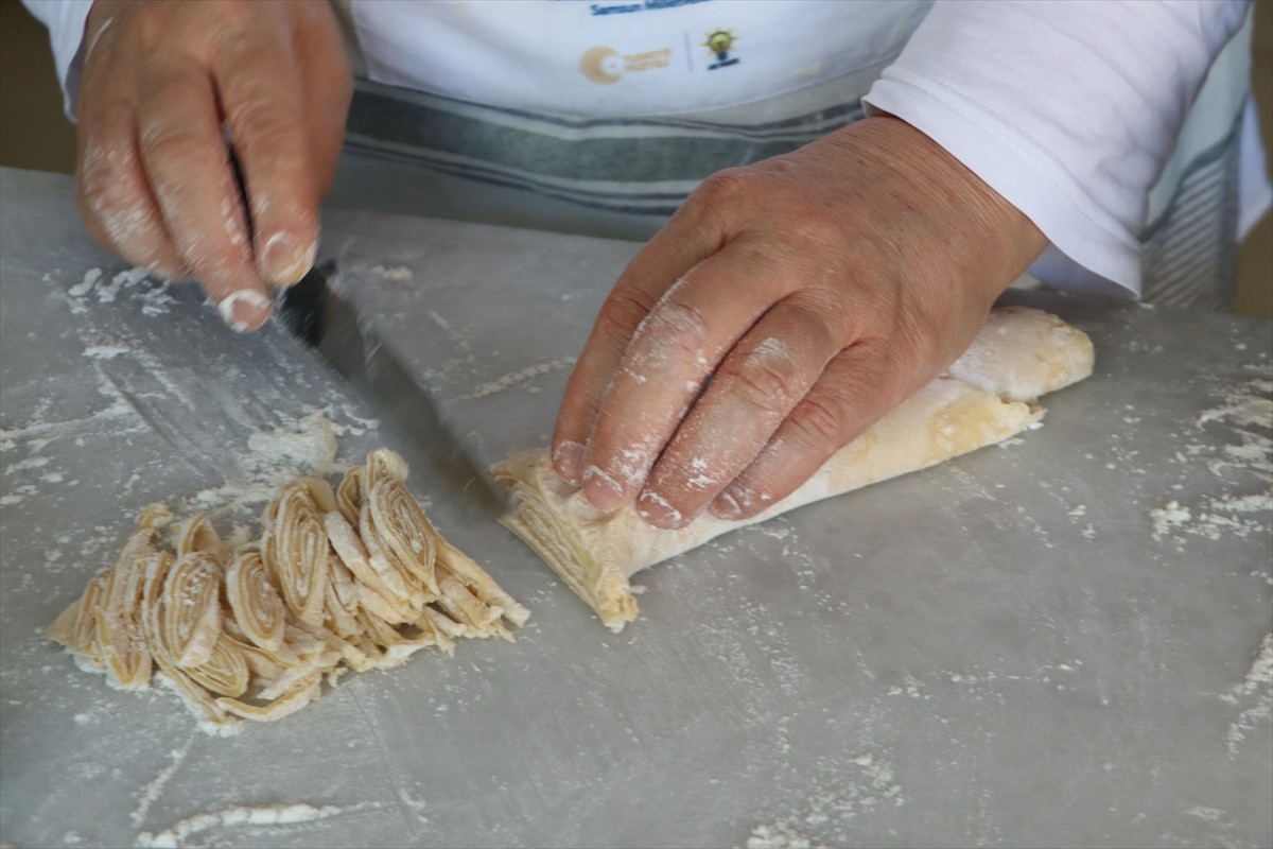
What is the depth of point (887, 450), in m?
0.93
